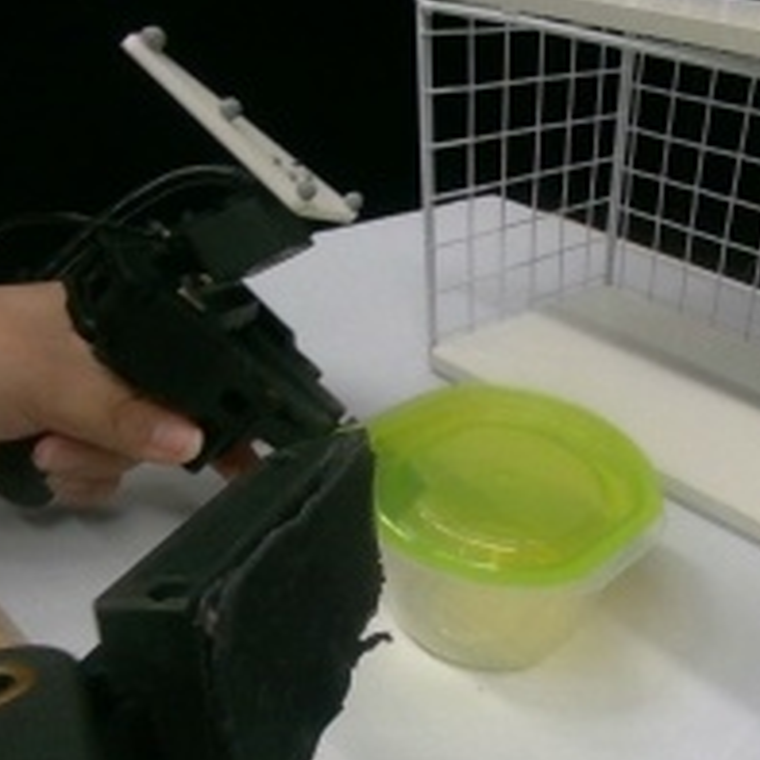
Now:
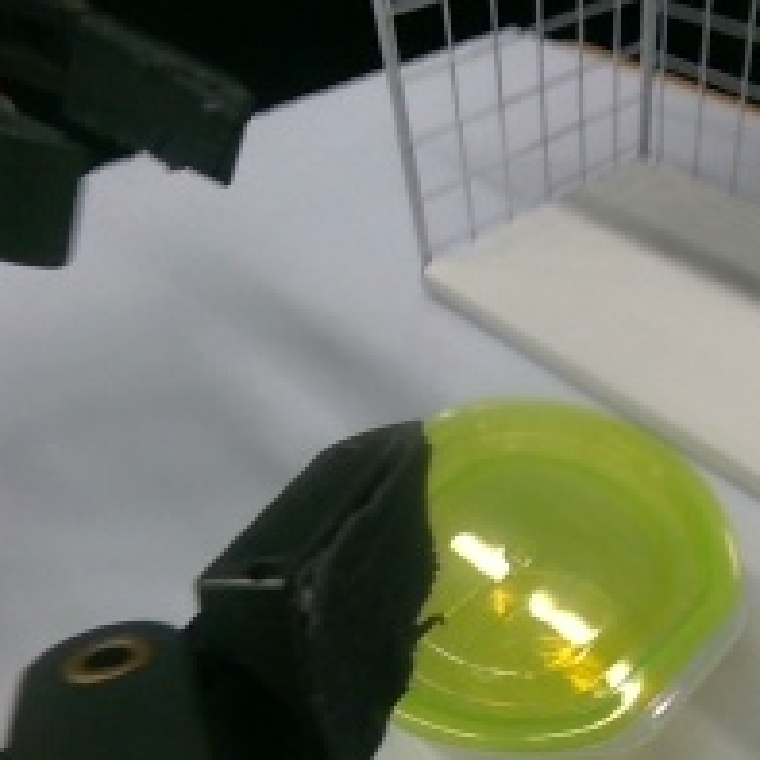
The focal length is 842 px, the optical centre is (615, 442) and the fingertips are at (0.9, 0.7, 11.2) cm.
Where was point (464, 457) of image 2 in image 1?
[450, 420]
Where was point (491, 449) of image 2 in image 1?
[474, 417]
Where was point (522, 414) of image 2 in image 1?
[505, 396]
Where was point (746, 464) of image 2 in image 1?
[691, 485]
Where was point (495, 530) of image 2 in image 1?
[471, 470]
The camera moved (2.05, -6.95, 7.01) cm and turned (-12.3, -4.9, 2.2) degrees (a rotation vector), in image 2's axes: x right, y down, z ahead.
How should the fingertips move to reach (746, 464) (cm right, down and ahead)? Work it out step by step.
Match in image 1: (691, 485)
Lens distortion: small
Without the rotation = (691, 485) rotated by (12.3, 4.9, -2.2) degrees = (764, 298)
Disparity in y = 298 - 464 = -166 px
Pixels from centre = 298 - 442 = -144 px
Depth = (focal length * move down - pixels from centre * move ahead) / disparity = (842 * (-6.95) - (-144) * 7.01) / (-166) = (-5851.9 - (-1009.44)) / (-166) = -4842.46 / (-166) = 29.2 cm
Right of the camera = (x - centre x) * depth / focal length = (746 - 615) * 29.2 / 842 = 4.5 cm
Down from the camera = (y - centre y) * depth / focal length = (464 - 442) * 29.2 / 842 = 0.8 cm
From the fingertips = (right, down, depth) - fingertips = (4.5, 0.8, 29.2) - (0.9, 0.7, 11.2) = (3.6, 0.1, 18.0) cm
Between the fingers? no
